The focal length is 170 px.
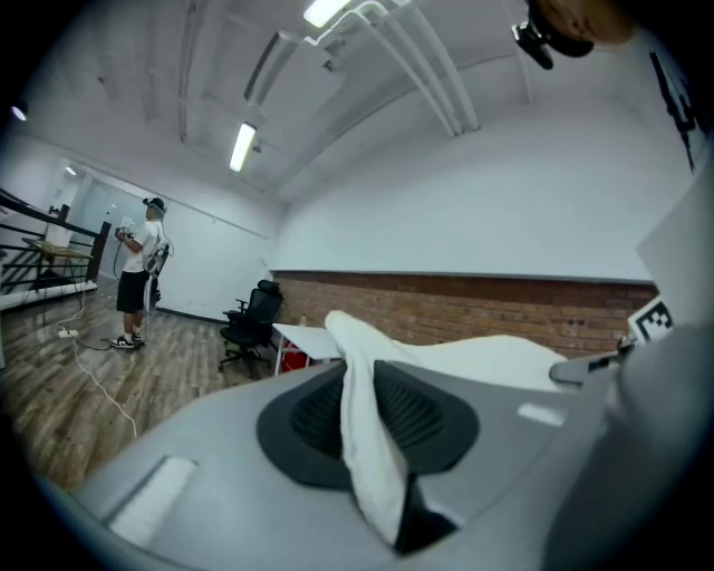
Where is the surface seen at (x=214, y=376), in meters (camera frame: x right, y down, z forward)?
(-1.525, 1.029, 1.313)

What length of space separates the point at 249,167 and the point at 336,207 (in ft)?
7.995

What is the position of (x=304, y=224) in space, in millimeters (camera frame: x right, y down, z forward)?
(-963, -983, 2823)

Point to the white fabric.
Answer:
[367, 446]

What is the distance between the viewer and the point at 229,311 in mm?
2032

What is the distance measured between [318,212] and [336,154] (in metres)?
0.943

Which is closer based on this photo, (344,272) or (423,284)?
(423,284)

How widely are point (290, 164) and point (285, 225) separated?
55.56 inches

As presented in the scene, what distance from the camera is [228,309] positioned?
3015mm

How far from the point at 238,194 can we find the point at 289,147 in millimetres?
1796

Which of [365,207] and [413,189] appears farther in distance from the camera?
[365,207]

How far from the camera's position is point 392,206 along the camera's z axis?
148.1 cm

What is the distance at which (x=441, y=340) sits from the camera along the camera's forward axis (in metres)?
1.036

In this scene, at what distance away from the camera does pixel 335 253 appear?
1911 mm

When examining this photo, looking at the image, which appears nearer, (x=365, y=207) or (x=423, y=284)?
(x=423, y=284)

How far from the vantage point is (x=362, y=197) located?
1.852 meters

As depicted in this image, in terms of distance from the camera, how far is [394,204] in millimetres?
1472

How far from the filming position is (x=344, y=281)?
1.879 metres
